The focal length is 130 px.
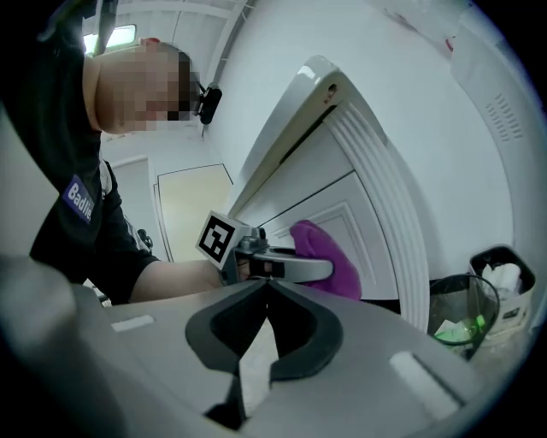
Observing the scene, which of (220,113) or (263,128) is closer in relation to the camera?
(263,128)

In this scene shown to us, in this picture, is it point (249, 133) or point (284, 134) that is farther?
point (249, 133)

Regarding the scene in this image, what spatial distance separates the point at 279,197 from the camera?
1.021ft

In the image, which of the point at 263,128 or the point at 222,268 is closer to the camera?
the point at 222,268

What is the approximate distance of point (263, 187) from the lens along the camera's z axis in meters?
0.35

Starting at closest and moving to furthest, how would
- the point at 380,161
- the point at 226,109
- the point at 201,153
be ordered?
the point at 380,161
the point at 226,109
the point at 201,153

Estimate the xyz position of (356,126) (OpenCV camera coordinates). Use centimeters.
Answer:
(11.6, -12.7, 13.8)

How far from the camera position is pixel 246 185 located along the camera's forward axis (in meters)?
0.32

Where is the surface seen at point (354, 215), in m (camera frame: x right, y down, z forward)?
(0.127, -0.004, 0.182)

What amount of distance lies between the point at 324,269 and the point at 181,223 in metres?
1.54

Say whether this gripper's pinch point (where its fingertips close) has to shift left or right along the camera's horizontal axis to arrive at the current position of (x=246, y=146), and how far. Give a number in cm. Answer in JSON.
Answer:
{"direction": "left", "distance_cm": 25.6}

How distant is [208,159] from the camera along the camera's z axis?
6.556ft

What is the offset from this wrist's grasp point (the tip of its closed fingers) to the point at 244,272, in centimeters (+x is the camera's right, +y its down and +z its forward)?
(-3.1, 2.1, 5.7)

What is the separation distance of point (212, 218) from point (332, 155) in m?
0.21

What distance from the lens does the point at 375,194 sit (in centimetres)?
14.9

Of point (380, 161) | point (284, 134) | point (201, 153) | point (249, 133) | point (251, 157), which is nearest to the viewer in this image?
point (380, 161)

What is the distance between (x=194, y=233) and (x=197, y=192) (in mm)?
528

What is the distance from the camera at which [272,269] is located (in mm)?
151

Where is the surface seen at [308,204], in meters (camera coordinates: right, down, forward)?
(0.070, -0.025, 0.246)

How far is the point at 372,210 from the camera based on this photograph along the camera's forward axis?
0.519ft

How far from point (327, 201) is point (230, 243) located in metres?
0.17

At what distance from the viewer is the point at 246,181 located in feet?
1.00

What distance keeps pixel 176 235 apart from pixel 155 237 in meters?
0.62

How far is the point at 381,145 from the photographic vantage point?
12.4 cm

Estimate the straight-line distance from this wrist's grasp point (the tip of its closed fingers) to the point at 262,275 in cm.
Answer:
6.1

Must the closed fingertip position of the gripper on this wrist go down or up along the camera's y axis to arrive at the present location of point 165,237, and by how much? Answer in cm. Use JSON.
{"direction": "down", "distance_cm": 16.5}

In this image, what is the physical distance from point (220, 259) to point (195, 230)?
137.2 centimetres
